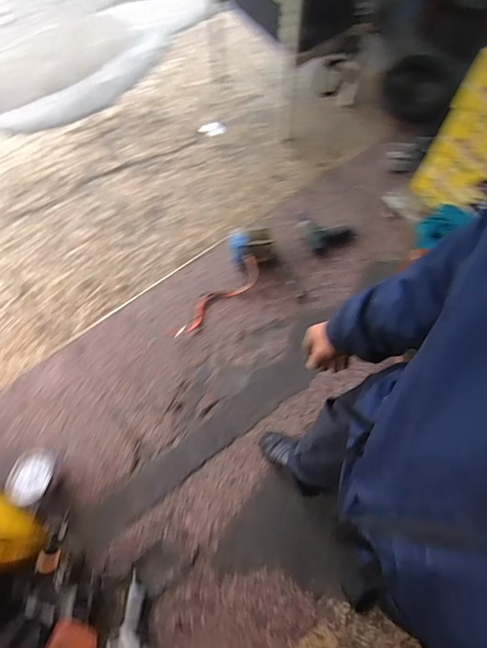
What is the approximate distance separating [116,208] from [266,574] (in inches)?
59.57

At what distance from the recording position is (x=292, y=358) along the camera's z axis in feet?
4.681

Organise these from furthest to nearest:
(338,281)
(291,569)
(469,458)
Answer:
(338,281) > (291,569) > (469,458)

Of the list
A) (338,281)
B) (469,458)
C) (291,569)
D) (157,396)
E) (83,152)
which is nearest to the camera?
(469,458)

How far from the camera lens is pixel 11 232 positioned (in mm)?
1700

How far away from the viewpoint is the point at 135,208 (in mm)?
1772

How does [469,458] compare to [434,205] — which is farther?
[434,205]

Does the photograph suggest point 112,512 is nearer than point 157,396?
Yes

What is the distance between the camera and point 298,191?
1.798 meters

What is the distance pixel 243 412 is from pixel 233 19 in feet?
6.631

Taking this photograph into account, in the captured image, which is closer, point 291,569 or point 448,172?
point 291,569

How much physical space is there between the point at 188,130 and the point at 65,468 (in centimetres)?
158.9

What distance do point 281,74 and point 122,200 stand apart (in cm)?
106.5

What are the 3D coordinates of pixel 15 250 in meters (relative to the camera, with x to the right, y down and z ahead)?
(-0.938, -0.306, 1.650)

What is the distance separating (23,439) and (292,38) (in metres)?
1.734

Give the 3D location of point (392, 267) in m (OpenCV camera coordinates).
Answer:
(0.617, -0.237, 1.627)

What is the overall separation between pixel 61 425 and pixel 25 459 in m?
0.147

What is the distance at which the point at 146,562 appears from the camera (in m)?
1.231

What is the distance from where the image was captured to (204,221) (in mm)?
1727

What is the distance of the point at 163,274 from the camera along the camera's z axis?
160.7 cm

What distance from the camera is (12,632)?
1118mm

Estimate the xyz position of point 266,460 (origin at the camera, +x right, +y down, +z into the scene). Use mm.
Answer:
(76, 453, 1366)

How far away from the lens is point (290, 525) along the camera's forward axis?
128.8 cm
